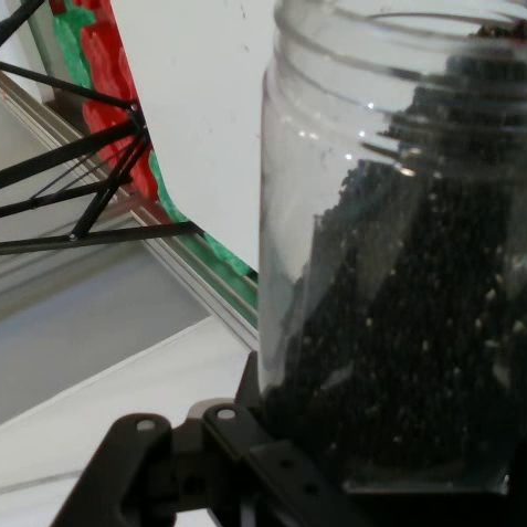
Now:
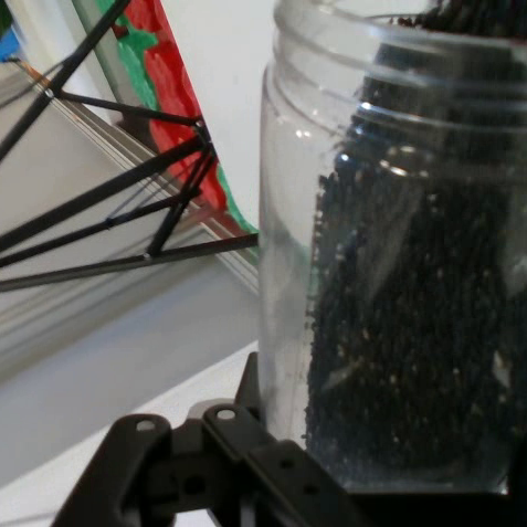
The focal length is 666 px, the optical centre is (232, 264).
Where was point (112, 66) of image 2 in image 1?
[46, 42]
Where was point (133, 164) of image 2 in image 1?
[59, 143]
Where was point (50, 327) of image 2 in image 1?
out of view
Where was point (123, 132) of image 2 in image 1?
[52, 112]
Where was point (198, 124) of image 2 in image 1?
[132, 107]
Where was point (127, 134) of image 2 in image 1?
[56, 114]
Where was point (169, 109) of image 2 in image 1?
[103, 91]
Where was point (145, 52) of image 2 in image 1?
[82, 30]
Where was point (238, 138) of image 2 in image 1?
[174, 124]
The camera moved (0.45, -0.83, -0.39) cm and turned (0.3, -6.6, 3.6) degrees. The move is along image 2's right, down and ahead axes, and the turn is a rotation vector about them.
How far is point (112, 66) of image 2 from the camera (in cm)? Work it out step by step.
In image 1: (46, 42)
Lens distortion: small
With the camera's turn undone = (46, 42) rotated by (-0.3, 6.6, -3.6) degrees = (114, 61)
Disparity in y = 61 - 66 = -5 px, too small to triangulate
Depth: about 122.0 cm
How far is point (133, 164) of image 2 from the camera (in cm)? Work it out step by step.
In image 1: (59, 143)
Lens distortion: small
With the camera's turn undone = (59, 143) rotated by (-0.3, 6.6, -3.6) degrees = (132, 158)
Disparity in y = 158 - 164 = -6 px, too small to triangulate
Depth: about 138.3 cm
